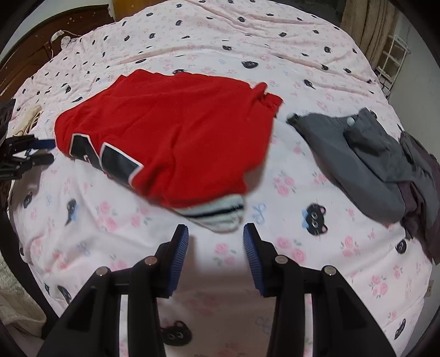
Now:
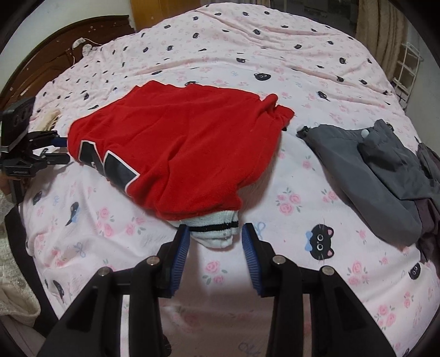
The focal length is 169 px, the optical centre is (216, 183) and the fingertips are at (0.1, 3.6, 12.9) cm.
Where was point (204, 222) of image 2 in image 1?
[213, 207]
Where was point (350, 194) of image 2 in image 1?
[338, 177]
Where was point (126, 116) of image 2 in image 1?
[117, 107]
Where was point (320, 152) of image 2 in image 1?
[310, 139]
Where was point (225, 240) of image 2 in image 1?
[233, 222]
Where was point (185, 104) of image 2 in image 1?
[177, 93]
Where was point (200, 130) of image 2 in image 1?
[195, 119]
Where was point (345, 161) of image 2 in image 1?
[333, 147]
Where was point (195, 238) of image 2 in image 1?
[203, 224]
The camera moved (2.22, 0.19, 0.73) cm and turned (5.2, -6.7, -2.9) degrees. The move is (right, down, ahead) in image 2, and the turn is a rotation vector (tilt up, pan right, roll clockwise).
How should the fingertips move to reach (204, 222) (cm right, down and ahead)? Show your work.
Same point in image 1: (213, 207)
Lens distortion: small
Without the rotation = (213, 207) rotated by (-5.2, 6.7, 2.9) degrees = (231, 223)
Parallax in x = 231 - 204 = 27 px
Pixels from centre = 231 - 216 = 15 px
Depth = (focal length * move right - pixels from centre * move ahead) / parallax = (169 * 2.22 - 15 * 0.73) / 27 = (375.18 - 10.95) / 27 = 364.23 / 27 = 13.5 cm
Right of the camera = (x - centre x) * depth / focal length = (204 - 216) * 13.5 / 169 = -1.0 cm
Down from the camera = (y - centre y) * depth / focal length = (222 - 183) * 13.5 / 169 = 3.1 cm
From the fingertips = (right, down, depth) - fingertips = (-1.0, 3.1, 13.5) - (0.1, 3.6, 12.9) = (-1.1, -0.5, 0.6) cm
Between the fingers? maybe
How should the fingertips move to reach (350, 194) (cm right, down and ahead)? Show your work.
Same point in image 1: (338, 177)
Lens distortion: too large to triangulate
Depth ~ 13.5 cm
Right of the camera ~ 14.0 cm
Down from the camera ~ 1.1 cm
From the fingertips = (right, down, depth) - fingertips = (14.0, 1.1, 13.5) - (0.1, 3.6, 12.9) = (13.9, -2.5, 0.6) cm
Between the fingers? no
